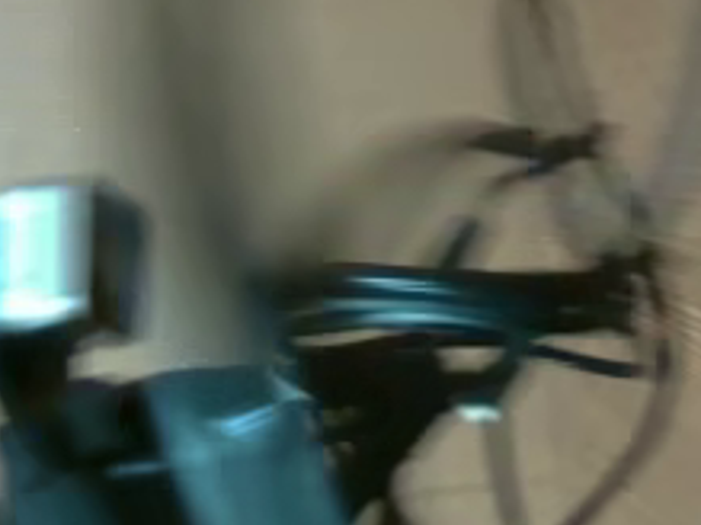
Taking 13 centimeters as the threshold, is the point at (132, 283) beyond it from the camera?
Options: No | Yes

Yes

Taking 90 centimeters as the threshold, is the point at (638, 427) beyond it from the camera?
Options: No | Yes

No

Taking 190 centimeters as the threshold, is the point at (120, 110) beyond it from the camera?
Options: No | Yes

No

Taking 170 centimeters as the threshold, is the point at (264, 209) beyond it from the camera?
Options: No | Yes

No

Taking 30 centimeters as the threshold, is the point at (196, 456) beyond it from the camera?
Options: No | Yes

No

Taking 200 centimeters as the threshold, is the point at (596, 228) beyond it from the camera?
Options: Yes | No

No

